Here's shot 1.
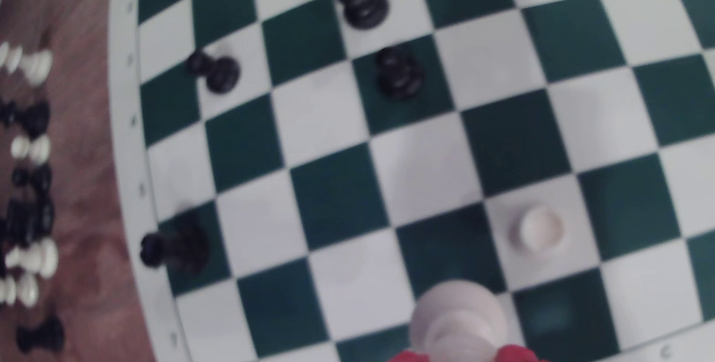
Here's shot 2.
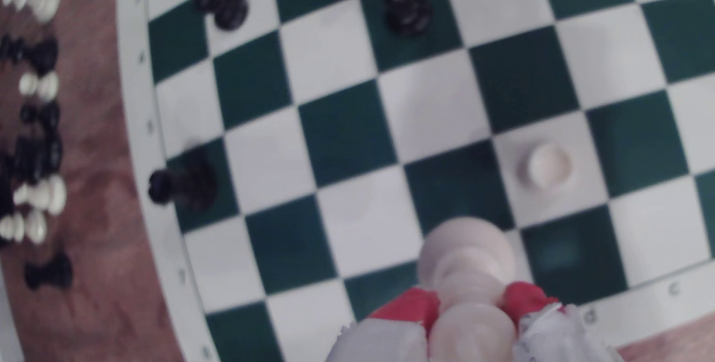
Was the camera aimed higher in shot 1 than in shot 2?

yes

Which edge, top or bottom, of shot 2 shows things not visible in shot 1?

bottom

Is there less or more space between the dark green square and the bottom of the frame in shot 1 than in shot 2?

less

